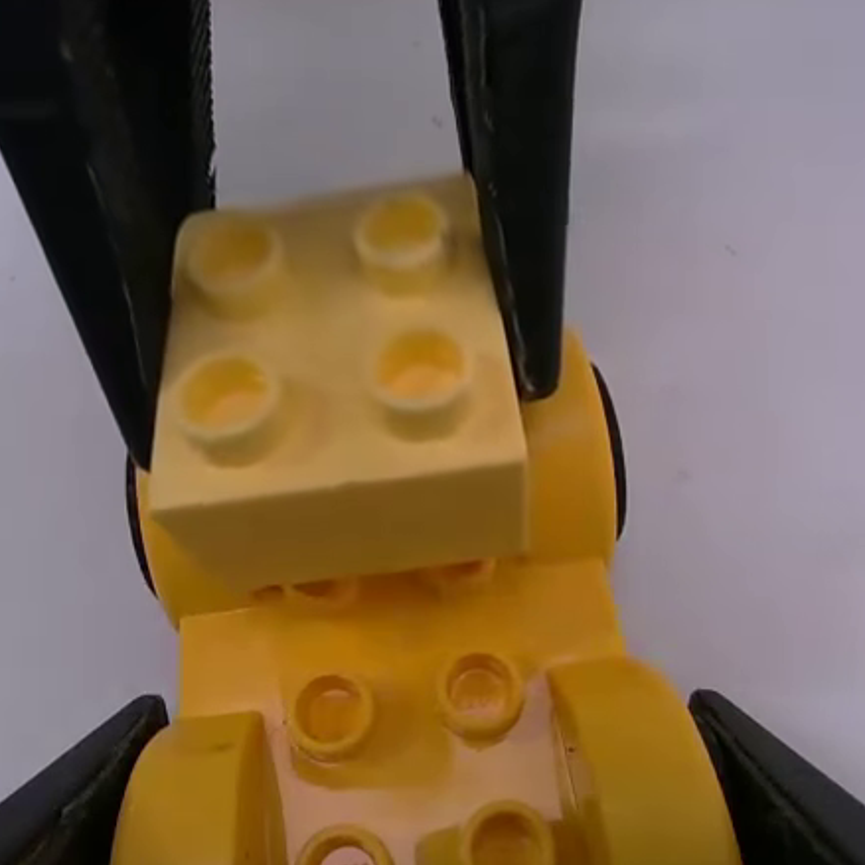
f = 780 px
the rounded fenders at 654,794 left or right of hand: Right
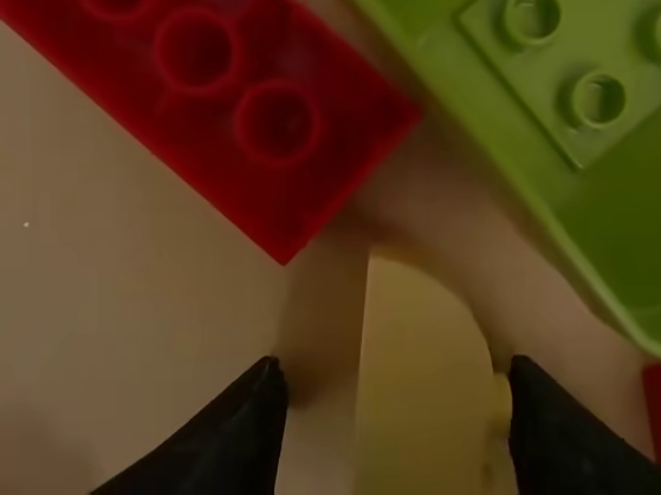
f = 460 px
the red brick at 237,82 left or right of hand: Left
